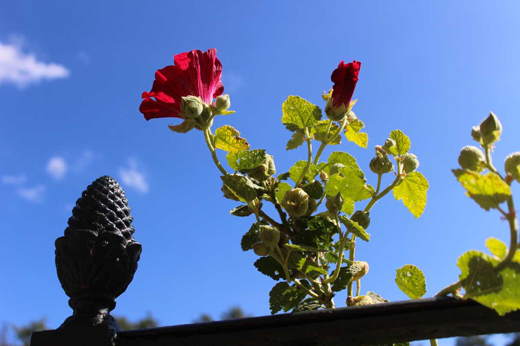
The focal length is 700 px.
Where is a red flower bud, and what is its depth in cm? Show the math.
Location: (345, 83)
Edge pixels: (338, 107), (353, 60)
Size in pixels = √((353 - 338)² + (107 - 60)²) = 49 px
True size ≈ 5.2 cm
Distance from the camera = focal length · true size / size in pixels = 700 · 5.2 / 49 = 74.3 cm
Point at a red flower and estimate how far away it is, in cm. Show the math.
Location: (183, 83)
Edge pixels: (141, 111), (219, 60)
Size in pixels = √((219 - 141)² + (111 - 60)²) = 93 px
True size ≈ 10.1 cm
Distance from the camera = focal length · true size / size in pixels = 700 · 10.1 / 93 = 76.0 cm
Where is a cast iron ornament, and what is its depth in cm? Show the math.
Location: (96, 254)
Edge pixels: (87, 326), (107, 177)
Size in pixels = √((107 - 87)² + (326 - 177)²) = 150 px
True size ≈ 14.1 cm
Distance from the camera = focal length · true size / size in pixels = 700 · 14.1 / 150 = 65.8 cm
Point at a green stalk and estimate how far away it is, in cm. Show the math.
Location: (213, 151)
Edge pixels: (204, 129), (224, 174)
Size in pixels = √((224 - 204)² + (174 - 129)²) = 49 px
True size ≈ 5.3 cm
Distance from the camera = focal length · true size / size in pixels = 700 · 5.3 / 49 = 75.7 cm
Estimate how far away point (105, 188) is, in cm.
68.3
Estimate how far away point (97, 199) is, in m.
0.673
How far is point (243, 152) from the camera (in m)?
0.721
